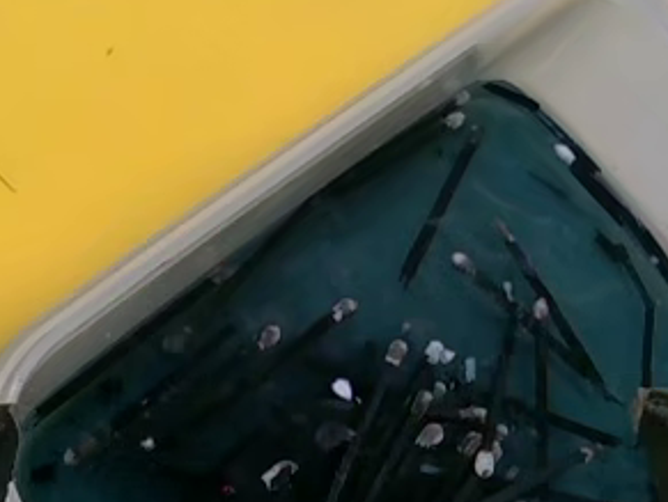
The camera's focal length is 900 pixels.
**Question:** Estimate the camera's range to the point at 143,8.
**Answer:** ~0.212 meters

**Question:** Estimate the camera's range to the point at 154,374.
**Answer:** ~0.187 meters

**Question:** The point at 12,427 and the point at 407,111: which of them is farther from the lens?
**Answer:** the point at 407,111

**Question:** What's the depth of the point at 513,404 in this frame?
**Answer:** ~0.216 meters

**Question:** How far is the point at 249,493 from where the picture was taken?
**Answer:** ~0.183 meters

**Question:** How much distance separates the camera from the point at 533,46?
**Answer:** ~0.264 meters

